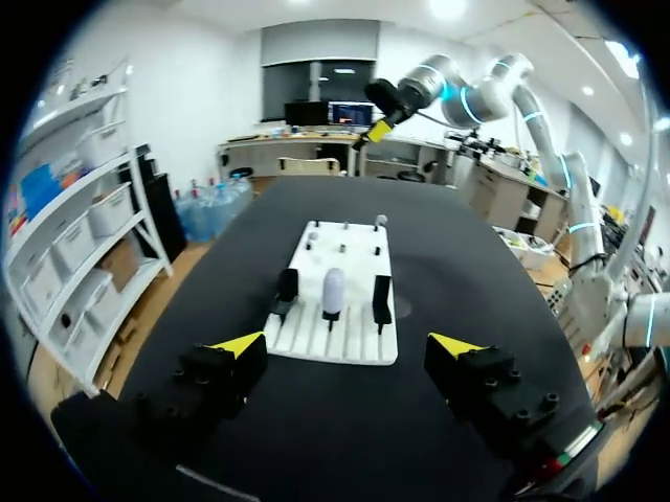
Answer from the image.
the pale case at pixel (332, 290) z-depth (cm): 24.5
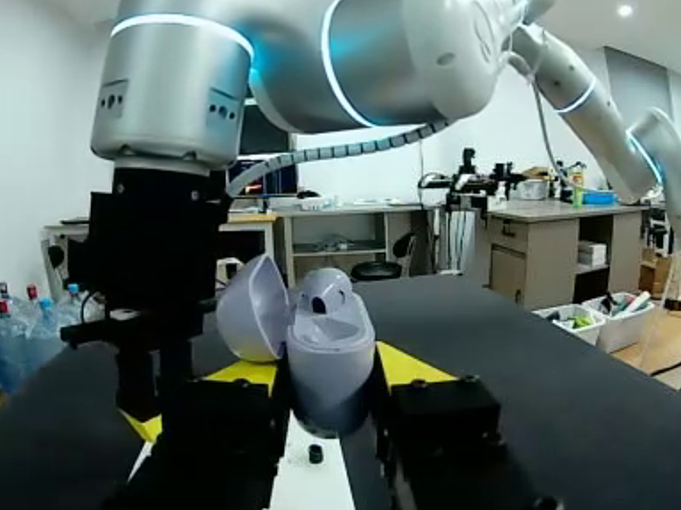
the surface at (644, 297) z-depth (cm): 143.4
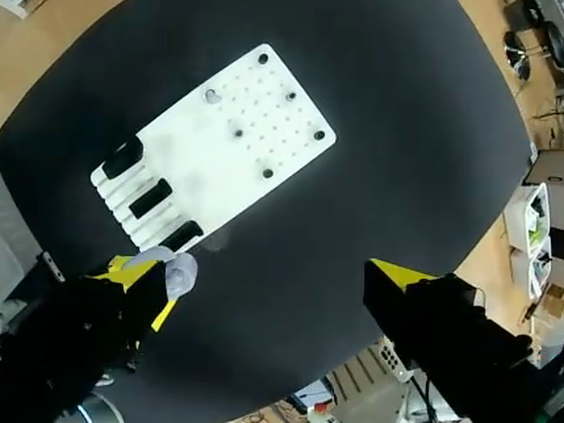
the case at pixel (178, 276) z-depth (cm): 17.8
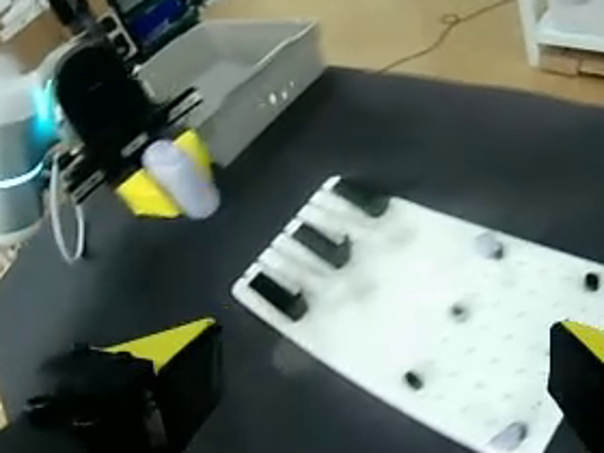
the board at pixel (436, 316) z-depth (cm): 32.4
